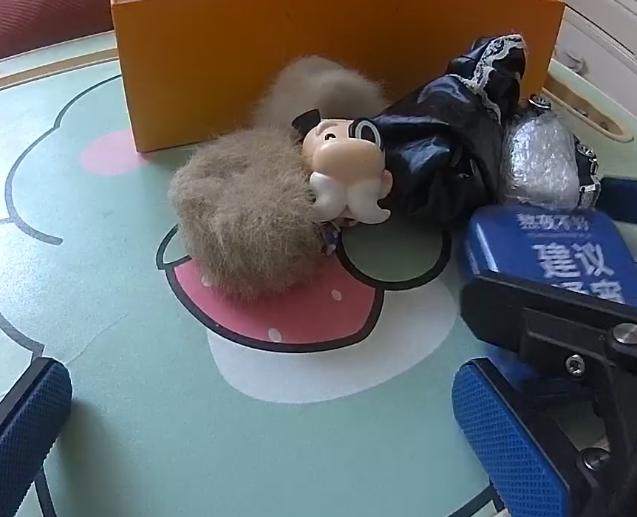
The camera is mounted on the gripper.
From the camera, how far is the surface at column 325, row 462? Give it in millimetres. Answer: 104 millimetres
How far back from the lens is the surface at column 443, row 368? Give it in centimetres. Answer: 12.5 centimetres
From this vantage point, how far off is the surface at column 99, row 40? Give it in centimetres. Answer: 26.4 centimetres
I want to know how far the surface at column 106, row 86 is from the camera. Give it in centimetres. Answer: 21.8 centimetres
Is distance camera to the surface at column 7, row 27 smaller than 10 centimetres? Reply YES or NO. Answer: NO
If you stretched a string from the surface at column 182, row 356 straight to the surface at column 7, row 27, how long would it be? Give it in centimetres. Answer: 30.7 centimetres
